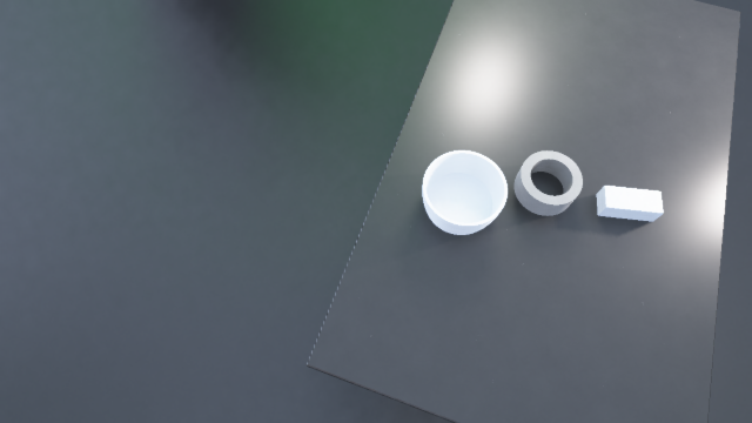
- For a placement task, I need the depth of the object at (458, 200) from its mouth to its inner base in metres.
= 0.06
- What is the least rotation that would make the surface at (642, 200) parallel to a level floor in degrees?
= 0
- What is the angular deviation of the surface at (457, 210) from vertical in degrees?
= 90
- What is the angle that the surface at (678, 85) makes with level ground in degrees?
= 0
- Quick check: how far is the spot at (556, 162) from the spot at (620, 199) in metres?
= 0.13
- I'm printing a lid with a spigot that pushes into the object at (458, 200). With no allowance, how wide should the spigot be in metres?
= 0.14
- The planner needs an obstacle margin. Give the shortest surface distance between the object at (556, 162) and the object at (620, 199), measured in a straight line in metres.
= 0.04
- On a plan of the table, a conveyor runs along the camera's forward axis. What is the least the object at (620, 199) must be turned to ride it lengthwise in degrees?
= 83
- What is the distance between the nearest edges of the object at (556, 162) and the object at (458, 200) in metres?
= 0.04
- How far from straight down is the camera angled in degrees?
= 24
